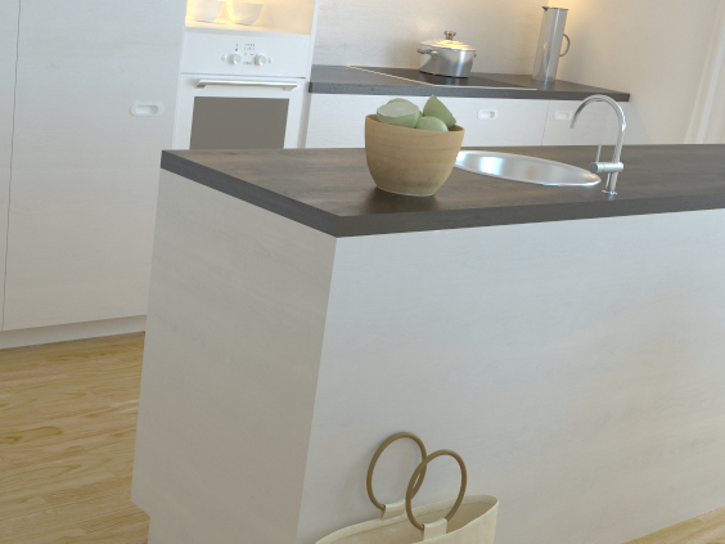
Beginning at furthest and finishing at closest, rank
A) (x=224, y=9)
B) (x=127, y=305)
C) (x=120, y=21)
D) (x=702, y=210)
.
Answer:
1. (x=224, y=9)
2. (x=127, y=305)
3. (x=120, y=21)
4. (x=702, y=210)

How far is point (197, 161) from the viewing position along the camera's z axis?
7.85 feet

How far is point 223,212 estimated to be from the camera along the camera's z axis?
2.32 metres

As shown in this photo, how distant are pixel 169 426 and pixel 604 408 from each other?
1.07 m

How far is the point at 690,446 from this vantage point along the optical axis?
318 cm

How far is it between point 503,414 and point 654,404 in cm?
61

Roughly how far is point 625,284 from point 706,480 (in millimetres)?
866

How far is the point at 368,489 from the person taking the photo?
2.29 meters

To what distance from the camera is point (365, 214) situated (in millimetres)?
2102

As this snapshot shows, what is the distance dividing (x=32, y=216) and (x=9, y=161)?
205 mm

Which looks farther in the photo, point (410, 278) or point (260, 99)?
point (260, 99)

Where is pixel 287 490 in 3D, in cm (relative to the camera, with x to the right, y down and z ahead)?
(-15, 43, 223)

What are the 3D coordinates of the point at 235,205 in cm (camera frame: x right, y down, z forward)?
(-26, -13, 228)

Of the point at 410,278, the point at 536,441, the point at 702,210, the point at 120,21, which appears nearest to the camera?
the point at 410,278

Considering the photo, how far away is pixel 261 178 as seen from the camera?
90.8 inches

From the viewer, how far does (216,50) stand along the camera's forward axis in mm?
3955

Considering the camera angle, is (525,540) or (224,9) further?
(224,9)

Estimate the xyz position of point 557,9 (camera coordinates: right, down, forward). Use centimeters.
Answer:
(94, -127, 563)

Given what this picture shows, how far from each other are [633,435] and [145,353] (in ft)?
4.14

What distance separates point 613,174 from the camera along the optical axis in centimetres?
267

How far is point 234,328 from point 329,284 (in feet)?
1.05

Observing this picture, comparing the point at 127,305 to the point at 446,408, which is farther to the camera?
the point at 127,305

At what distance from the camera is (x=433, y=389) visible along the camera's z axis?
2372mm
